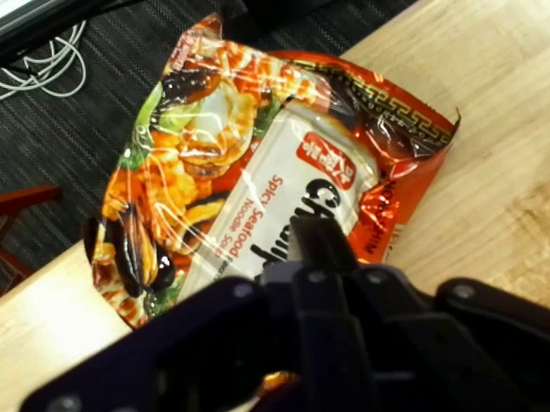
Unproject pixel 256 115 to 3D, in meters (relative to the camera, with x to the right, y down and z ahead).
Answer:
(-0.009, -0.040, 0.227)

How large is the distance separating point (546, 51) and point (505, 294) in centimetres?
16.8

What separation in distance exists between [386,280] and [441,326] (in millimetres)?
26

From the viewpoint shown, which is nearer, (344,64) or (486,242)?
(344,64)

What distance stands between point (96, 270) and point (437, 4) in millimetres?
205

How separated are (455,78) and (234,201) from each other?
12.1 cm

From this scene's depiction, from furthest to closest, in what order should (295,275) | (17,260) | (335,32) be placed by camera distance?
(17,260) → (335,32) → (295,275)

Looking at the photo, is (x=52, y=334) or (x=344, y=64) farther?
(x=52, y=334)

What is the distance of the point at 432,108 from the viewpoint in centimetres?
23.6

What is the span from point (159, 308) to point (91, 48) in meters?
1.185

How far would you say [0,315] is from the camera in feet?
0.966

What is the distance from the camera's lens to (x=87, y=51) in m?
1.259

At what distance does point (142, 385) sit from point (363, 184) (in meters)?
0.156

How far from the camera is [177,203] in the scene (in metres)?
0.230

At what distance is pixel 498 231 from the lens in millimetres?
256

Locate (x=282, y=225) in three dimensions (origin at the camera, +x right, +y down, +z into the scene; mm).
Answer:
(3, 8, 225)

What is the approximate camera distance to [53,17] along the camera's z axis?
0.389m

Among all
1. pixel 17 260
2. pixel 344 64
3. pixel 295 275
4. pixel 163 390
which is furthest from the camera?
pixel 17 260

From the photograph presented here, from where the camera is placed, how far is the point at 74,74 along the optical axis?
1269 millimetres

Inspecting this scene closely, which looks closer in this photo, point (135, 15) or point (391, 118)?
point (391, 118)

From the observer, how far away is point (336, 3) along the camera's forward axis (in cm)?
118.4

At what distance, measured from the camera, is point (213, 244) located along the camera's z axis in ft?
0.745

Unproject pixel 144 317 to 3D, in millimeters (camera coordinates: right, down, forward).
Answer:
(-61, 52, 239)
